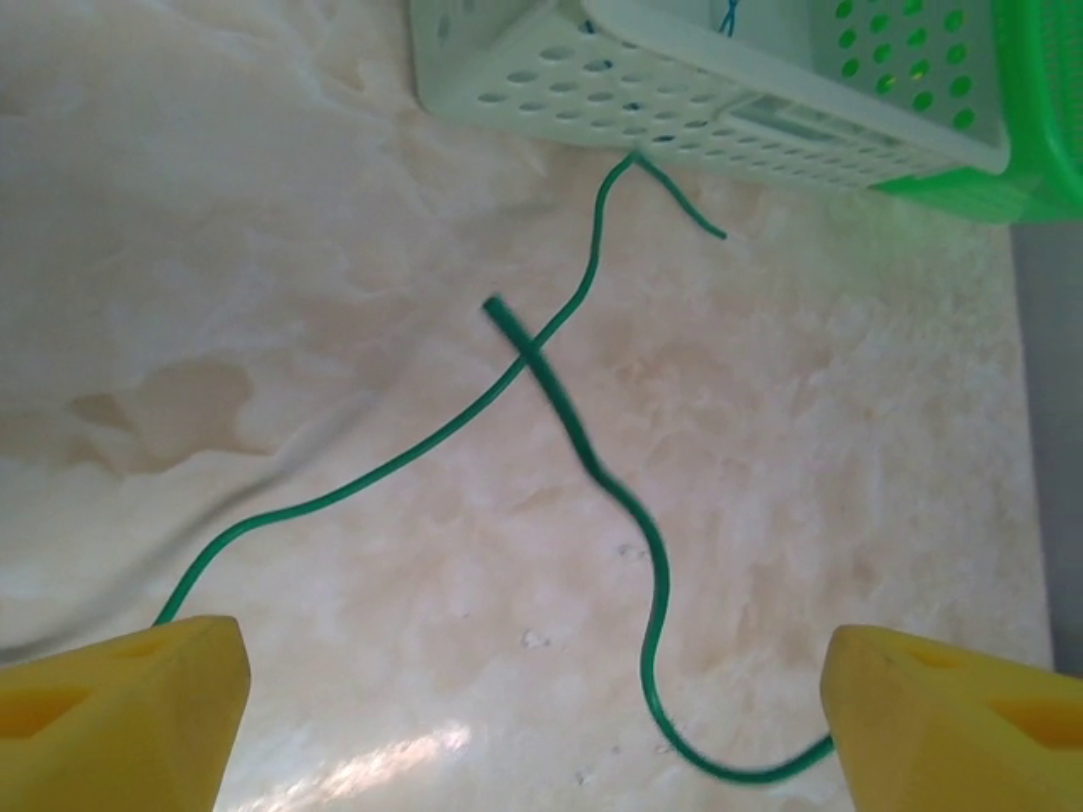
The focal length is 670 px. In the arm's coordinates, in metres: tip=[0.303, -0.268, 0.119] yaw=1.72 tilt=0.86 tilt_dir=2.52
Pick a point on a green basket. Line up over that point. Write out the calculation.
Green basket: at (1039, 32)
Spot straight below the gripper: (286, 576)
Error right in the image ≈ 0.254 m
Error up in the image ≈ 0.208 m
Image right, in the arm's axes = (cos(yaw), sin(yaw)) = (cos(1.72), sin(1.72)) = (-0.149, 0.989)
Image up, in the arm's axes = (-sin(yaw), cos(yaw)) = (-0.989, -0.149)
Move = error right × image right + error up × image up = 0.254 × (-0.149, 0.989) + 0.208 × (-0.989, -0.149) = (-0.244, 0.220) m
Goal = tip + move = (0.303, -0.268) + (-0.244, 0.220) = (0.059, -0.048) m
Length of the move = √((-0.244)² + 0.220²) = 0.329 m
Lined up before the move (within 0.02 m)? 0.329 ≥ 0.02, so no
